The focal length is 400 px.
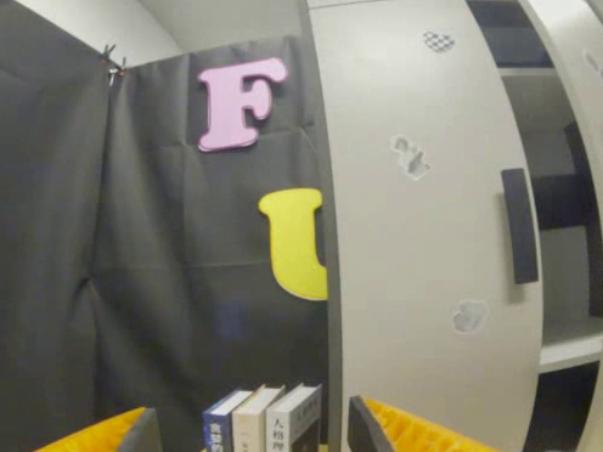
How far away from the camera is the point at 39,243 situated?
0.793 metres

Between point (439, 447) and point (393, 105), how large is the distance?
17.97 inches

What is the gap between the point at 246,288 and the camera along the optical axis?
0.972 metres

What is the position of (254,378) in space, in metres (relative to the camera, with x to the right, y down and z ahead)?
(-0.111, 0.453, 0.941)

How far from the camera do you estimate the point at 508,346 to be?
15.99 inches

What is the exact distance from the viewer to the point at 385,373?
0.432 m

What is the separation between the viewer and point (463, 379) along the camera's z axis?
0.413m

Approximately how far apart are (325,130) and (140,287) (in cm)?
76.1

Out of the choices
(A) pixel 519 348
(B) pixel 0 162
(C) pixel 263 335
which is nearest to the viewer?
(A) pixel 519 348

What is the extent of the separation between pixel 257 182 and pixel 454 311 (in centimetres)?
69.4

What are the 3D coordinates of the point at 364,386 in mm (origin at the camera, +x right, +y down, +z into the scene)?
(82, 221, 435)

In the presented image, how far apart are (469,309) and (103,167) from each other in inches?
40.61

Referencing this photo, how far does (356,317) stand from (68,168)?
915 millimetres

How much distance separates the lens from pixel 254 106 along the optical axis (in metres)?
1.037

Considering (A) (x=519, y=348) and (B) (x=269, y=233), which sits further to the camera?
(B) (x=269, y=233)

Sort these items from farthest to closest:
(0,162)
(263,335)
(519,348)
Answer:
(263,335) > (0,162) > (519,348)

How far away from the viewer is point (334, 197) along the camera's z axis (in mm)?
470

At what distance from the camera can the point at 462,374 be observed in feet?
1.357

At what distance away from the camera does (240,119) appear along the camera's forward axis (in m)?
1.045

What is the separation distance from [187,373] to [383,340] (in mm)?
723

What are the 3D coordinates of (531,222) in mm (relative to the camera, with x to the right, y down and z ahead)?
(266, -2, 392)

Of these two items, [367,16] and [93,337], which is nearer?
[367,16]

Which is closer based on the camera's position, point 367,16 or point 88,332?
point 367,16
